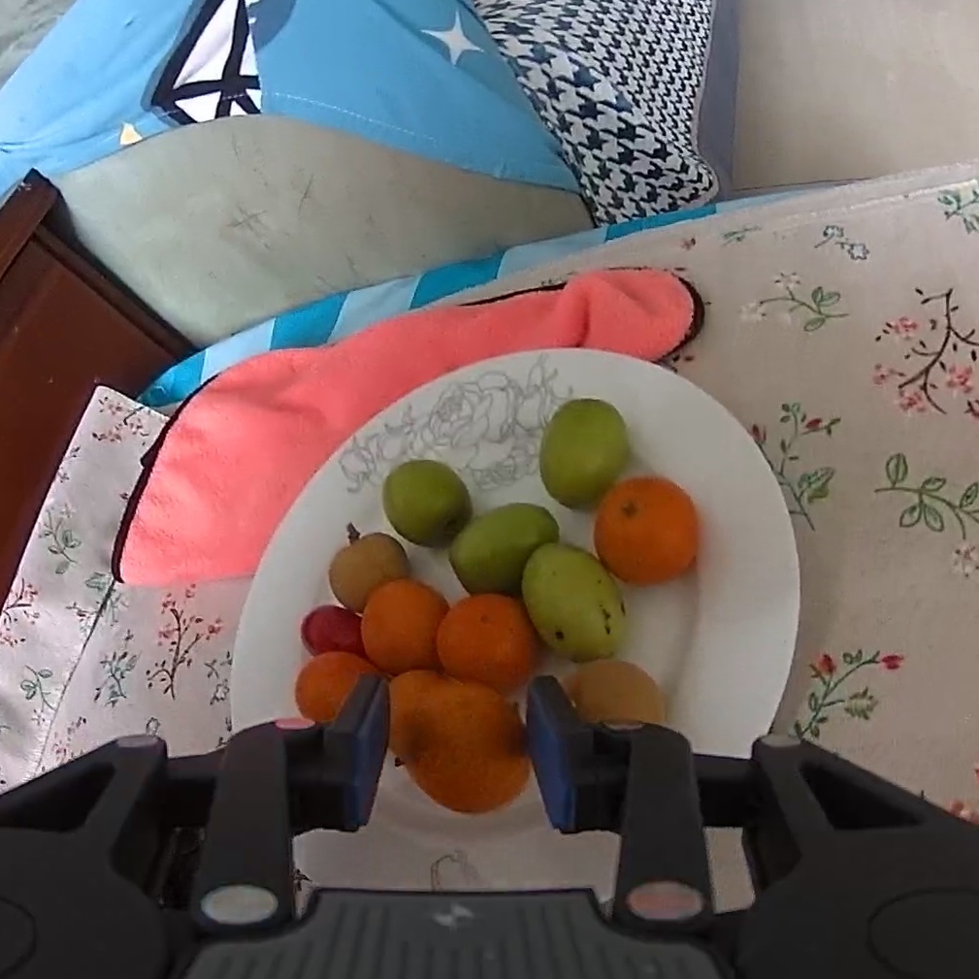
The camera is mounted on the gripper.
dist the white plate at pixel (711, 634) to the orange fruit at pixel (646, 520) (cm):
4
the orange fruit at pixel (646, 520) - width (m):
0.03
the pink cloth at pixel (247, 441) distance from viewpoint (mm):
328
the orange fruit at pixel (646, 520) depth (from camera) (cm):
20
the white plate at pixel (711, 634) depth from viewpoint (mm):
190
